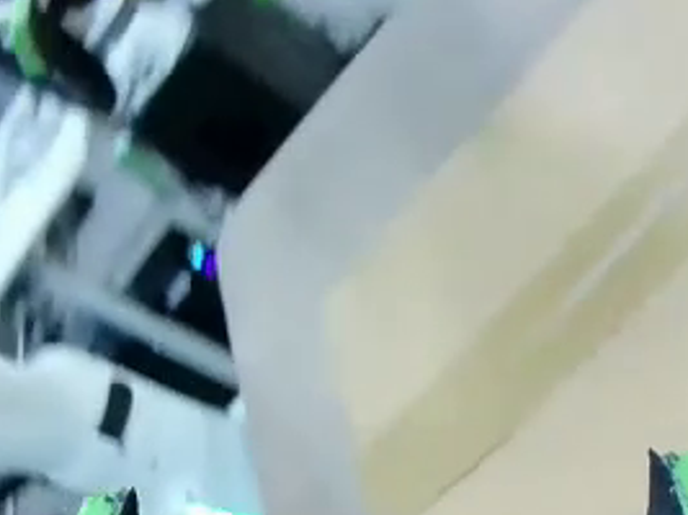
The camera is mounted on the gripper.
camera depth of the point at column 3, row 196: 2149 mm
camera depth of the point at column 248, row 274: 790 mm
camera depth of the point at column 671, row 117: 330 mm
camera depth of the point at column 405, row 150: 679 mm
camera depth of the point at column 210, row 315: 2205 mm
